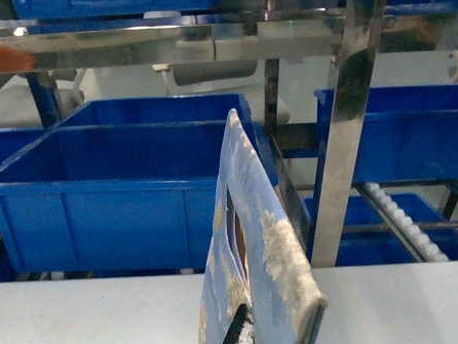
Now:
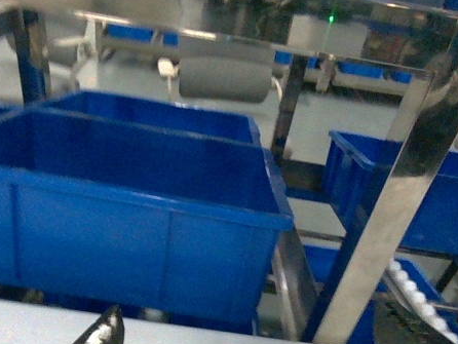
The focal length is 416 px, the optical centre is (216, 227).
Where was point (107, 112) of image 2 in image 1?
[115, 116]
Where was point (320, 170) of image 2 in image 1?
[314, 128]
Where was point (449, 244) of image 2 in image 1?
[436, 171]
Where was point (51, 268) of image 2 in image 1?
[102, 251]
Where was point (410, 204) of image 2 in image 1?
[350, 149]
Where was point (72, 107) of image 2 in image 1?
[85, 120]
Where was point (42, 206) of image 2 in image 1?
[86, 205]
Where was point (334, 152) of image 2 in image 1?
[320, 109]
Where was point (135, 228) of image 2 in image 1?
[158, 208]
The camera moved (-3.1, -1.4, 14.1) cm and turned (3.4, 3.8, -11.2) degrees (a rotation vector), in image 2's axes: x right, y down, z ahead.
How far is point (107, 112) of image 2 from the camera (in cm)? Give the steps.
Same point in image 1: (115, 116)
Lens distortion: small
With the camera's turn undone = (115, 116) rotated by (-3.4, -3.8, 11.2) degrees = (109, 120)
Shift in y = 120 − 112 = 8 px, too small to triangulate
Estimated depth ≈ 109.4 cm
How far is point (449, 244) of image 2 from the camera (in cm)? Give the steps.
Same point in image 1: (436, 171)
Lens distortion: small
With the camera's turn undone = (436, 171) rotated by (-3.4, -3.8, 11.2) degrees = (405, 237)
Shift in x = 405 − 449 = -44 px
Pixels from centre = 405 − 216 = 189 px
Depth = (focal length × move right − pixels from centre × move ahead) / shift = (416 × (-3.1) − 189 × 14.1) / (-44) = (-1289.6 − 2664.9) / (-44) = -3954.5 / (-44) = 89.9 cm
